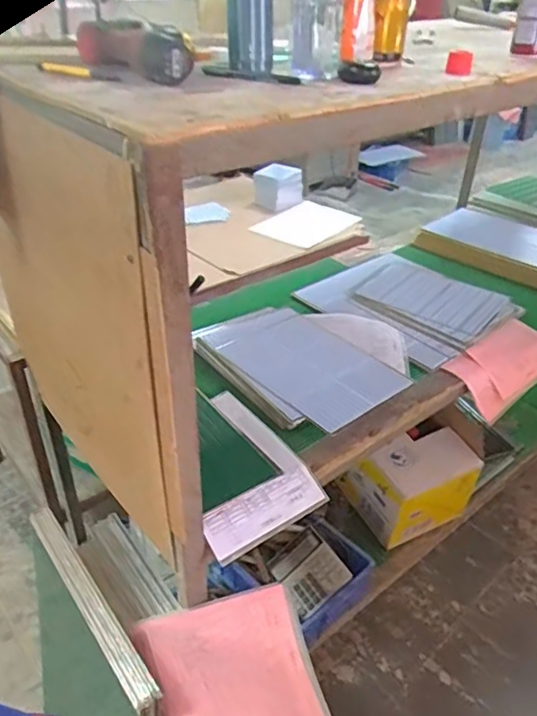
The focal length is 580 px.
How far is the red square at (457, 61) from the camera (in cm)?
81.6
